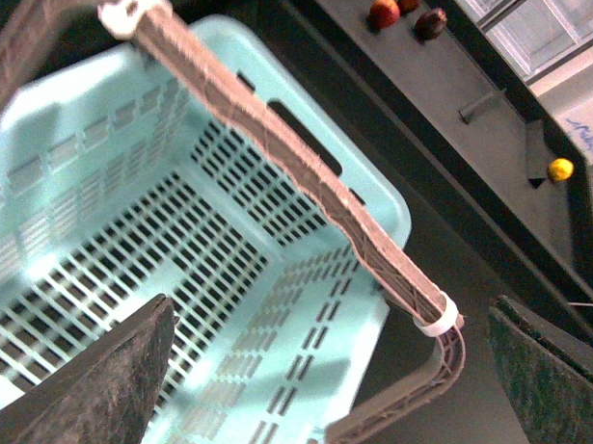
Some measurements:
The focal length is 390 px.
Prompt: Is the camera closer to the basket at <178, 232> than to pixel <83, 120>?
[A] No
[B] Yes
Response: A

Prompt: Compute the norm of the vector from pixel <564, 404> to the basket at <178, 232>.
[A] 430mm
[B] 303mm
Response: A

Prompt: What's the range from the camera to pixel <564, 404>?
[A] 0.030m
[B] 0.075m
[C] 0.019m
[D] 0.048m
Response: B

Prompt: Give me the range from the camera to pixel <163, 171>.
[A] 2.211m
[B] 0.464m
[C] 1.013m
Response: B

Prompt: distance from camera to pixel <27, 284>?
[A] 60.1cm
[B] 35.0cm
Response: B

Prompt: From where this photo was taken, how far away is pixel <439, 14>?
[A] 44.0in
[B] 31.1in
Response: A

